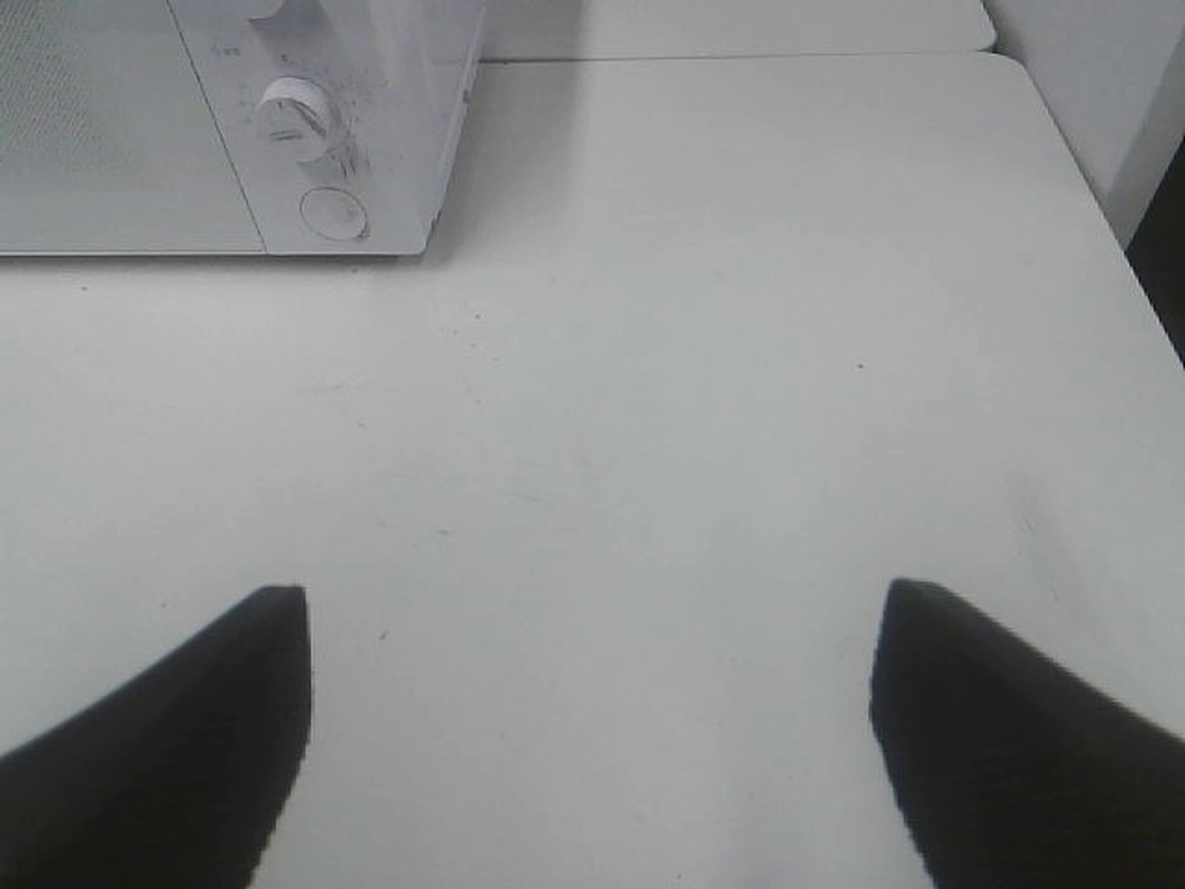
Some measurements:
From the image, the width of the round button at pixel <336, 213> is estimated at 3.5 centimeters.
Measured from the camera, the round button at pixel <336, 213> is 51.0 centimeters away.
